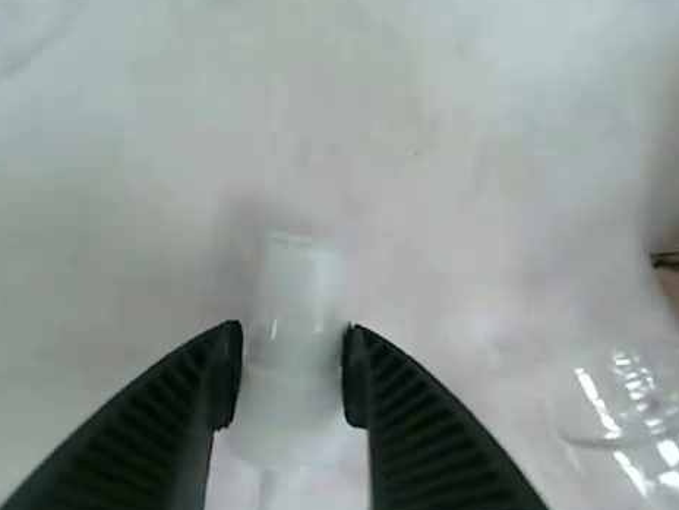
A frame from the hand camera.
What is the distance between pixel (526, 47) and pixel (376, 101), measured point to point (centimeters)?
3.4
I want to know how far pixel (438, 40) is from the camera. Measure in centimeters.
14.1
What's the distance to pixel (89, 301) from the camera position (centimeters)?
14.2
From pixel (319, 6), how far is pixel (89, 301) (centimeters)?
8.0
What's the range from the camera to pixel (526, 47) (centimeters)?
14.4
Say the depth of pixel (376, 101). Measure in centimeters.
14.2
